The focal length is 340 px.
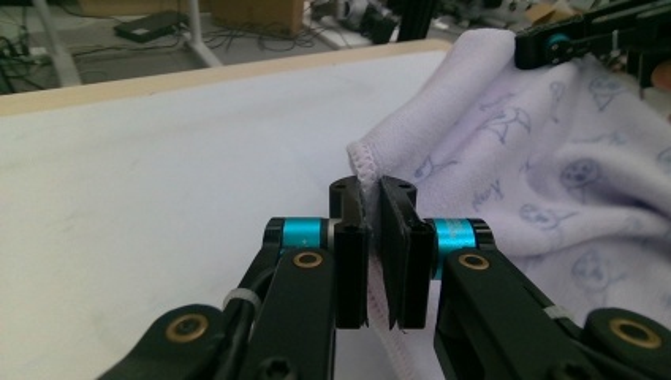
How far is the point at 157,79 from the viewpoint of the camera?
349 millimetres

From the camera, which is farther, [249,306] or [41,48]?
[41,48]

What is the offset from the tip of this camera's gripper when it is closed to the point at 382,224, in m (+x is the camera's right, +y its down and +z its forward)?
(0.004, 0.002, -0.016)

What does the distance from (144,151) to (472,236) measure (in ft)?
0.79

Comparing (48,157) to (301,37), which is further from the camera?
(301,37)

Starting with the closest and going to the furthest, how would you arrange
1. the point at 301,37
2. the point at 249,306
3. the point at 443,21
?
the point at 249,306 < the point at 301,37 < the point at 443,21

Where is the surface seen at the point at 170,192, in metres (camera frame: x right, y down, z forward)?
(-0.108, 0.001, 0.222)

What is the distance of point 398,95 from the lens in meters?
0.37

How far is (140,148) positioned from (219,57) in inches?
69.56

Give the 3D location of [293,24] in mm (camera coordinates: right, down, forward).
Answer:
(-257, -1005, 2078)

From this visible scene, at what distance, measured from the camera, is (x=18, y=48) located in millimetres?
1541

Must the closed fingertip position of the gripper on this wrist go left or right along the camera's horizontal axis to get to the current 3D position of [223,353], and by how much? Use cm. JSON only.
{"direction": "left", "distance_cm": 2.7}

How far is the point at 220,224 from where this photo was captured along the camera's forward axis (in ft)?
0.69

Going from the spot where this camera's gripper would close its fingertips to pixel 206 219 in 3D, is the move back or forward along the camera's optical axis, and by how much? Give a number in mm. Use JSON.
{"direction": "forward", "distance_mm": 97}

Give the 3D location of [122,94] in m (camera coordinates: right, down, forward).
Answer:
(-0.189, -0.085, 0.303)

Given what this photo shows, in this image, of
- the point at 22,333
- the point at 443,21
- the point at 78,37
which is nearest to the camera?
the point at 22,333

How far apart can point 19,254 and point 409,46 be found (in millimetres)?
530

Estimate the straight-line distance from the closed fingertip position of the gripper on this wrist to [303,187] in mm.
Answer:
135

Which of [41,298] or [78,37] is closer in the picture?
[41,298]

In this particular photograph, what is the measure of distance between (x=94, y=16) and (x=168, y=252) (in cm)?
239.6

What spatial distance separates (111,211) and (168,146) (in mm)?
69

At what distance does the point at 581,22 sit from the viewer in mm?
203

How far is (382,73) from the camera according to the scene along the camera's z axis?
1.342 feet

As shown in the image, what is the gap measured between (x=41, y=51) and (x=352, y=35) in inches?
65.78

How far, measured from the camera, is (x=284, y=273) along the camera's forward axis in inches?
2.60

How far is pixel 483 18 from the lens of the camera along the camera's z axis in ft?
10.29

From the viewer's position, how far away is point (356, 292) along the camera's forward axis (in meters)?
0.08
